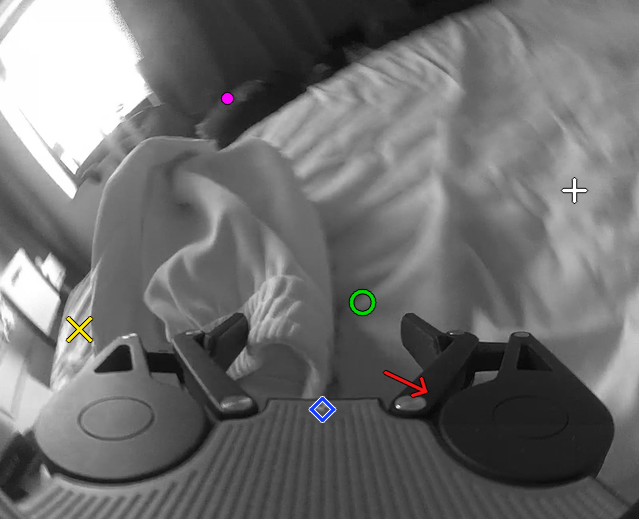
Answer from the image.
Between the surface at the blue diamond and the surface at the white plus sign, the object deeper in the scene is the surface at the white plus sign.
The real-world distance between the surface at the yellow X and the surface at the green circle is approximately 591 millimeters.
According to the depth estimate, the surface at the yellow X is 439 millimeters from the camera.
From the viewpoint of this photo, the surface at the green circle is 214 millimeters away.
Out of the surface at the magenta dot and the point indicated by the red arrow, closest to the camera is the point indicated by the red arrow.
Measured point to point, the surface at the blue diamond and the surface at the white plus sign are 246 millimeters apart.
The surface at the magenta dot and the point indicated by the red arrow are 1540 millimeters apart.
